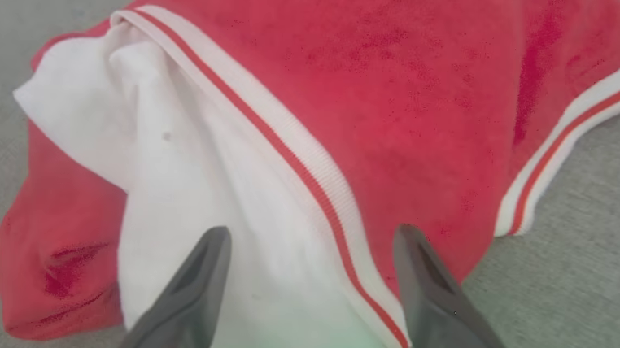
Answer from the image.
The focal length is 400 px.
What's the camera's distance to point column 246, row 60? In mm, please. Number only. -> 132
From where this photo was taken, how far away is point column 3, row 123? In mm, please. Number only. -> 238
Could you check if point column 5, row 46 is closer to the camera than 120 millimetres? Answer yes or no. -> no
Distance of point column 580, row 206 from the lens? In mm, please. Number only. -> 155
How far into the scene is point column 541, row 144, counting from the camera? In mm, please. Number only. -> 165
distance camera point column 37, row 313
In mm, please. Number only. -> 146
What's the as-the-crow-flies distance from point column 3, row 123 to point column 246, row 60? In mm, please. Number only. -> 196
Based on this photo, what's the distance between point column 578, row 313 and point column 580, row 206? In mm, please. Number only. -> 42
